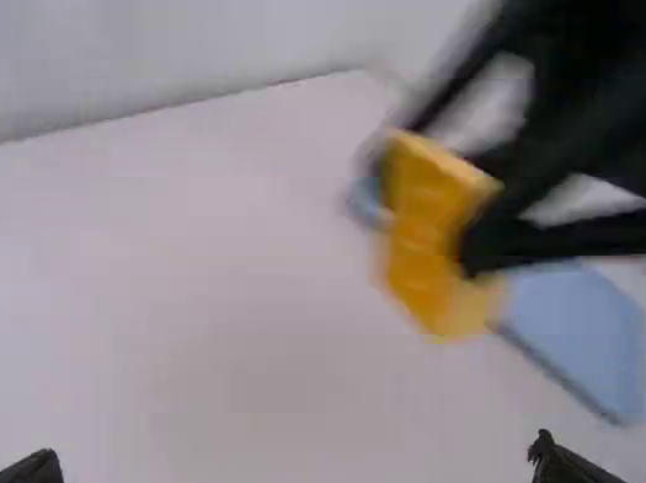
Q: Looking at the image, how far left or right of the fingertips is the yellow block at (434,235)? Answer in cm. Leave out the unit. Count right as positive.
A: 3.1
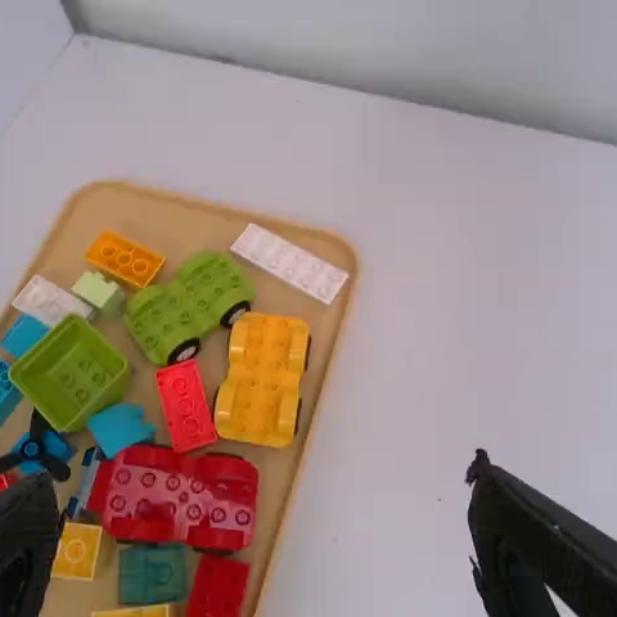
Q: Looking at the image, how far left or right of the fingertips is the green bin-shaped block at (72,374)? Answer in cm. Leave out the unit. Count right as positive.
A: -13.9
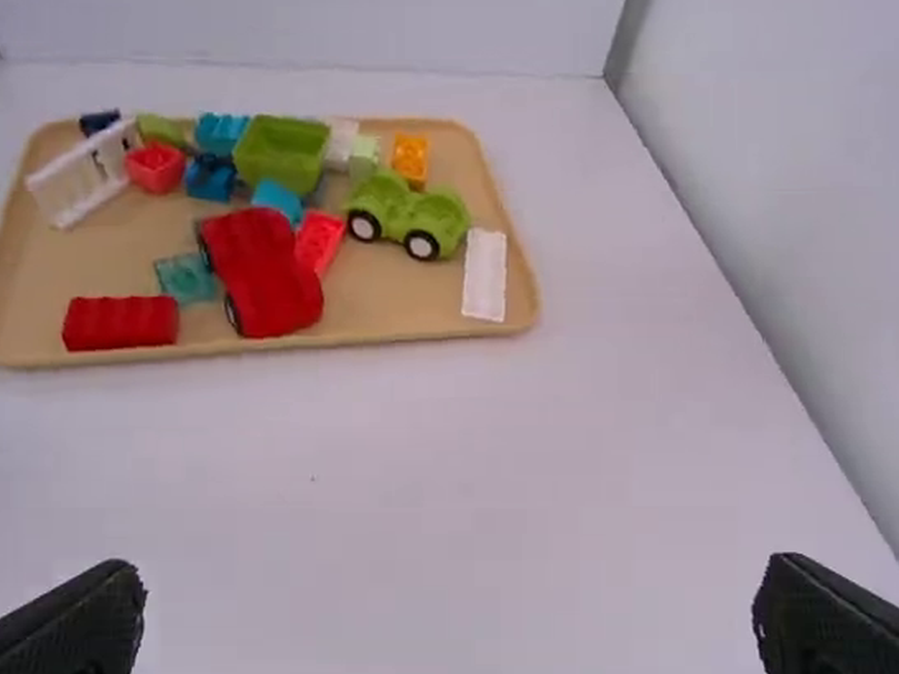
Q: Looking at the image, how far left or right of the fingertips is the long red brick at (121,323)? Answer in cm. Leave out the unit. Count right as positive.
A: -20.7
